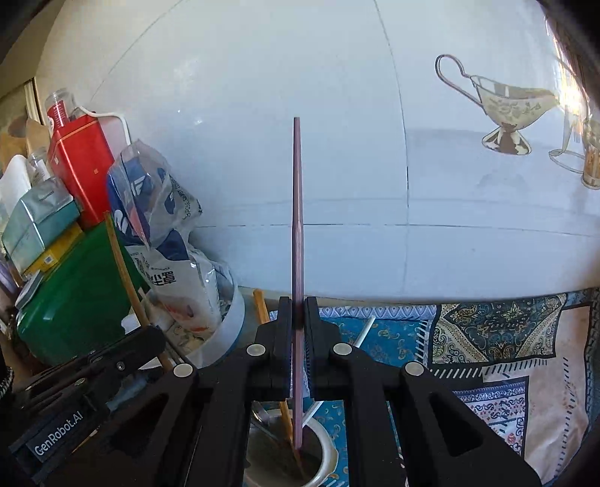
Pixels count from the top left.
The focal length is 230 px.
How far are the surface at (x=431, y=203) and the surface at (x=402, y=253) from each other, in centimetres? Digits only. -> 6.8
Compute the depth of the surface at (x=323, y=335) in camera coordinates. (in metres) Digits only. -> 0.087
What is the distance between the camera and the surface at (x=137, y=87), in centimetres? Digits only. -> 18.8
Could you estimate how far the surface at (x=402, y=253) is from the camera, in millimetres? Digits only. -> 231
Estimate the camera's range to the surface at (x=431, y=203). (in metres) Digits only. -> 0.183
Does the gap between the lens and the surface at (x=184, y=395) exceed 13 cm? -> No.
